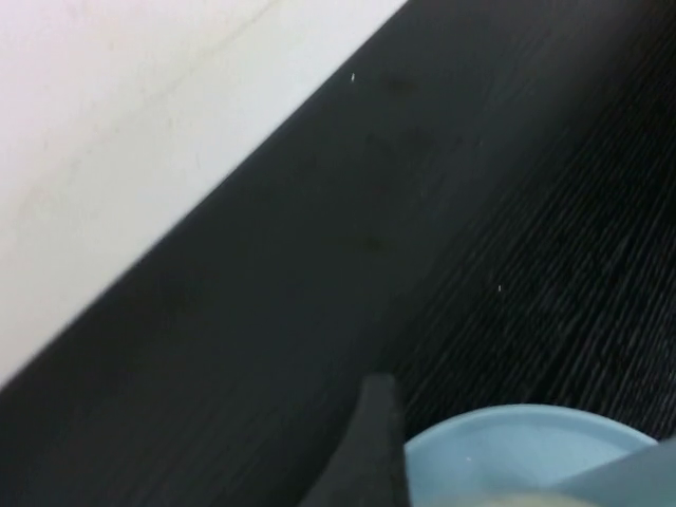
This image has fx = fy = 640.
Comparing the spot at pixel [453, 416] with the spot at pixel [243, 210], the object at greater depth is the spot at pixel [243, 210].
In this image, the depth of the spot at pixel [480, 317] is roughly 31.2 centimetres.
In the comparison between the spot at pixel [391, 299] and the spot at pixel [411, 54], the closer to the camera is the spot at pixel [391, 299].
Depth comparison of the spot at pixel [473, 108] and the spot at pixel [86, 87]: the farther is the spot at pixel [473, 108].
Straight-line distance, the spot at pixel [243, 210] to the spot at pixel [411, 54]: 14.1 centimetres.
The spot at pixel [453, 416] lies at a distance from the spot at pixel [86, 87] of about 20.1 centimetres.
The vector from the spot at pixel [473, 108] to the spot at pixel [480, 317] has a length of 12.7 centimetres.
